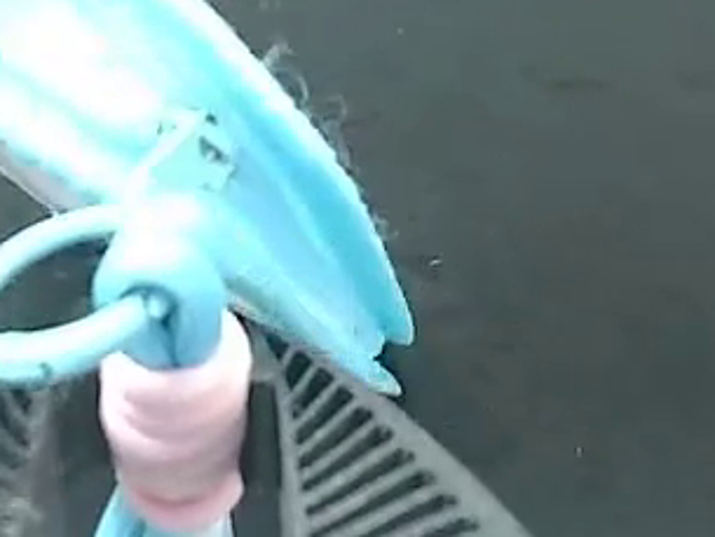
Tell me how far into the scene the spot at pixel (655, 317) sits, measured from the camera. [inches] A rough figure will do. ~13 inches
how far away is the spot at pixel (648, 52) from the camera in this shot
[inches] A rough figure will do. ~16 inches
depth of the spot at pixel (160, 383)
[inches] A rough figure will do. ~5 inches
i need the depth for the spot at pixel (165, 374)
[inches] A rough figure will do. ~5 inches
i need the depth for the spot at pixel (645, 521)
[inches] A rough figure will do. ~11 inches
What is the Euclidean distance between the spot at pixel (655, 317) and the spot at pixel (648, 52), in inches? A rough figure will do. ~5 inches
